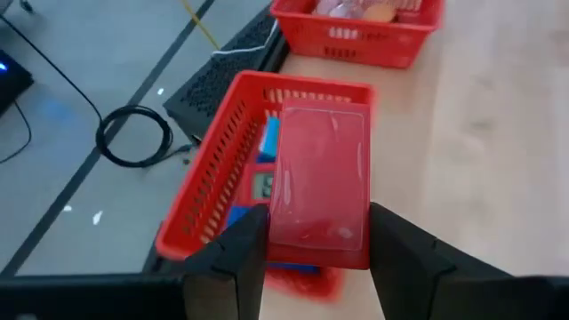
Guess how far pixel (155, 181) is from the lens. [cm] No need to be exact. Approx. 129 cm.
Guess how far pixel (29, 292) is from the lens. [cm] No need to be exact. Approx. 4 cm.
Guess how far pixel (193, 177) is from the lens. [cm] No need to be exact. Approx. 19 cm.
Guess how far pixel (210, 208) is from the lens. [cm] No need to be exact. Approx. 21 cm.
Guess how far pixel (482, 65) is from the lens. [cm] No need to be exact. Approx. 27 cm.
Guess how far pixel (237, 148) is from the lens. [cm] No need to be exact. Approx. 24 cm.
